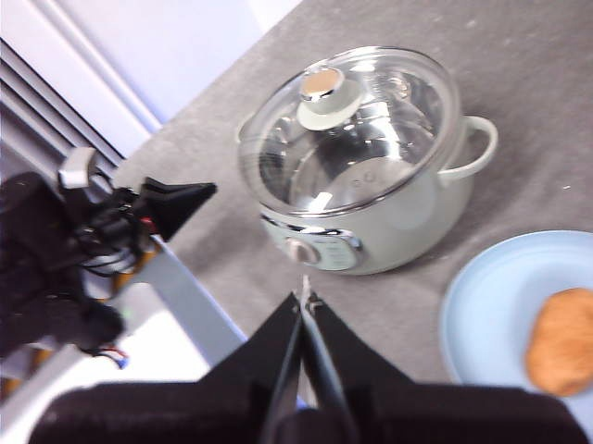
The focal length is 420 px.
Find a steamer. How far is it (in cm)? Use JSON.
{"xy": [371, 177], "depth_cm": 54.1}
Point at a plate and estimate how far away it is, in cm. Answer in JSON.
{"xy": [482, 306], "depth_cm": 41.0}
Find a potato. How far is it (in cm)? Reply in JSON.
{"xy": [562, 341], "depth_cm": 32.2}
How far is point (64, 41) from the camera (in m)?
1.251
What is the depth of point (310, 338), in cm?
10.5
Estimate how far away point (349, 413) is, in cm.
7.0
